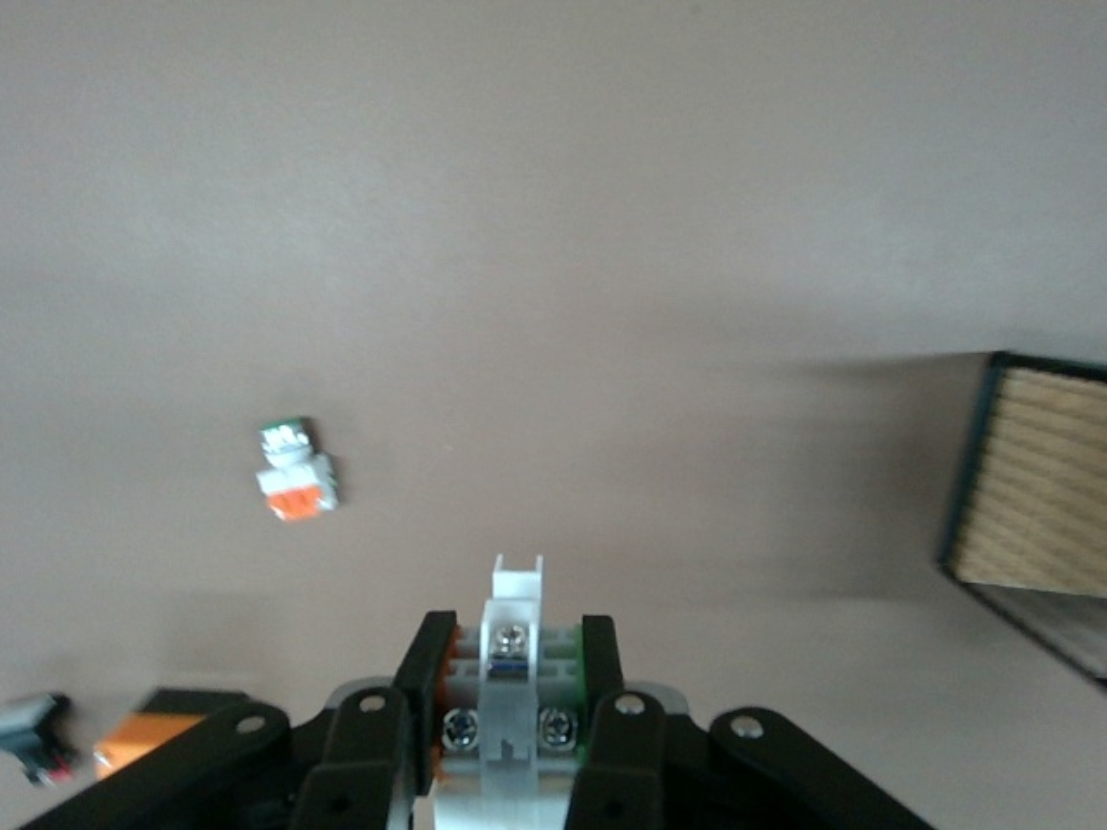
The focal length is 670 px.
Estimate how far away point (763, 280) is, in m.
0.433
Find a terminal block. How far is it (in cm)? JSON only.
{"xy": [514, 664], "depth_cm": 12.6}
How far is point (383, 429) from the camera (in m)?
0.453
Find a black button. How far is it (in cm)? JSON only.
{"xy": [35, 728], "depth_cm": 47.2}
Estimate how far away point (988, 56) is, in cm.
40.3
